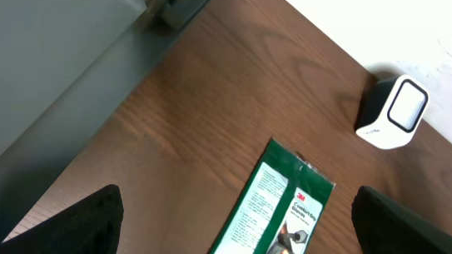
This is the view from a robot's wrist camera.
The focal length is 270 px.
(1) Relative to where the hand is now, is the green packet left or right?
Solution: Right.
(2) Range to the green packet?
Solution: 403 mm.
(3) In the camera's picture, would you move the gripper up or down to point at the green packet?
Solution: Down.
